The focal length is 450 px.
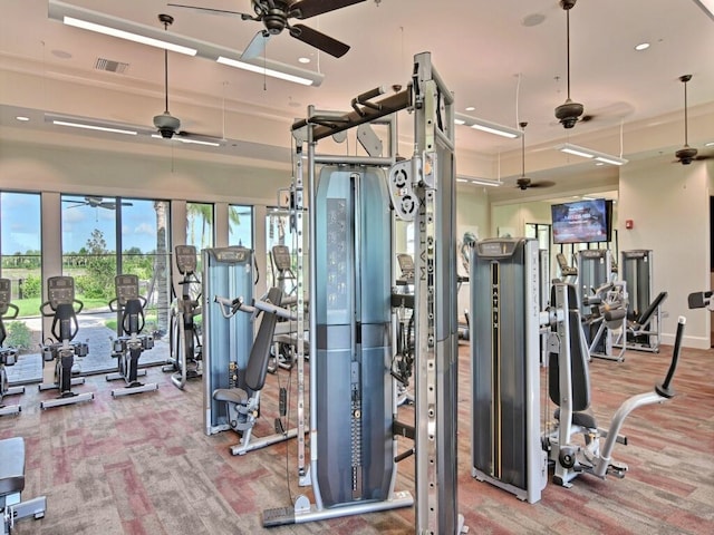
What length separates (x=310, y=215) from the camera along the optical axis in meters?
2.50

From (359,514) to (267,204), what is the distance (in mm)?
5961

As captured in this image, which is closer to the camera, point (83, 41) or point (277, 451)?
point (277, 451)

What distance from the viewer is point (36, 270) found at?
19.8ft

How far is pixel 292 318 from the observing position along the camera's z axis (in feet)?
10.2

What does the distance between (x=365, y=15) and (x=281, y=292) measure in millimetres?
2680

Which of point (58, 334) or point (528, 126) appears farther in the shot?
point (528, 126)

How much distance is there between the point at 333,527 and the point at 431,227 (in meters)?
1.83

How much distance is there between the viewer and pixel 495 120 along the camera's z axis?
756cm

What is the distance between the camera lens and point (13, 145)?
571 cm

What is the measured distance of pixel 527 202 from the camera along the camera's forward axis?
36.7 feet

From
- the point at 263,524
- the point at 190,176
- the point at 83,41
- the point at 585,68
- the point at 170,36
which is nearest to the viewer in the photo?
the point at 263,524

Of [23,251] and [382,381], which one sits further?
[23,251]

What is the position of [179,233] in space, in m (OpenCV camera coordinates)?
(-2.81, -0.54, 7.02)

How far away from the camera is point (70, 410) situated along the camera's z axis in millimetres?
4672

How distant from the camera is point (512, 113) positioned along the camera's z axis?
7160mm

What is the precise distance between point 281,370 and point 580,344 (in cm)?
437

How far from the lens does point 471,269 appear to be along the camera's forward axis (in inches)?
120

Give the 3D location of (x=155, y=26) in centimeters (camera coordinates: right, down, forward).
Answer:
(-194, -232, 429)

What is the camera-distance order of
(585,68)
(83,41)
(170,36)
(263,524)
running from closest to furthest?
(263,524), (170,36), (83,41), (585,68)

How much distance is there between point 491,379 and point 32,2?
488 centimetres

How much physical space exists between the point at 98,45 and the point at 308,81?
234 cm

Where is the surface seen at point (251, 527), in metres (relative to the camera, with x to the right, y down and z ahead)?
(-0.60, 1.48, 2.53)
